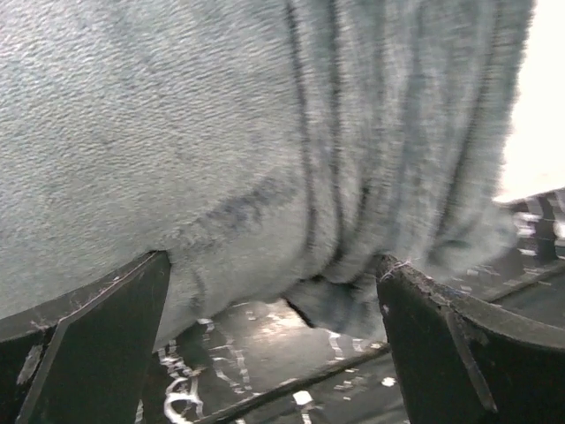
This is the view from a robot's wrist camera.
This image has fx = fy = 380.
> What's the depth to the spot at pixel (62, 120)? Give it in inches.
4.5 inches
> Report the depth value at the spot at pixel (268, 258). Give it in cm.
15.7 centimeters
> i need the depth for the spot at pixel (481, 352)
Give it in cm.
7.5 centimeters
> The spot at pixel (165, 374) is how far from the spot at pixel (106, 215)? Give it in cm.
21.0 centimeters
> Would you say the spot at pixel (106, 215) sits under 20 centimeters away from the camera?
yes
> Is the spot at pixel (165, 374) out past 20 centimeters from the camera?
yes
